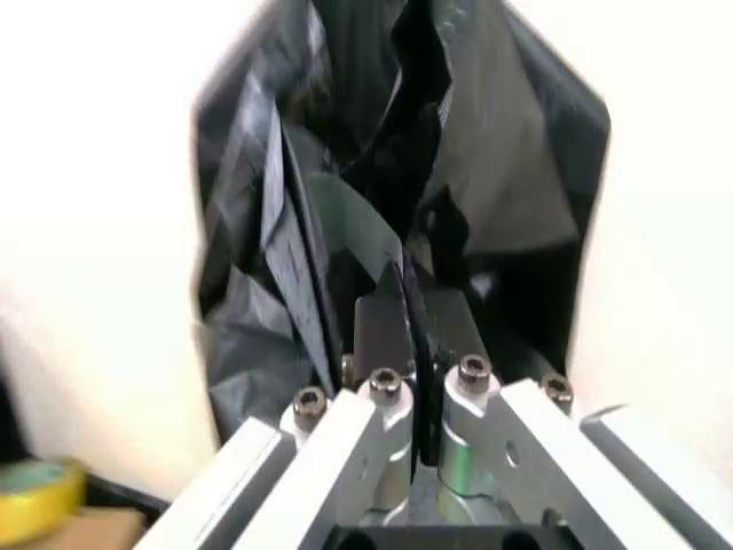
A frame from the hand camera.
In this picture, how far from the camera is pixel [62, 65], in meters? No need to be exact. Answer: 0.38 meters
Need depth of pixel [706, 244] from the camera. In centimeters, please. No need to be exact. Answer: 26 centimeters
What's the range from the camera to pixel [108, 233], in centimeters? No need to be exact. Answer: 43 centimeters
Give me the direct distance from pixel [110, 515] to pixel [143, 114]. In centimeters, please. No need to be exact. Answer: 43 centimeters
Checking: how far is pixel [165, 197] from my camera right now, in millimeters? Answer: 390 millimeters
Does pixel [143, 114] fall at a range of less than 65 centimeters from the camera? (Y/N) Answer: Y
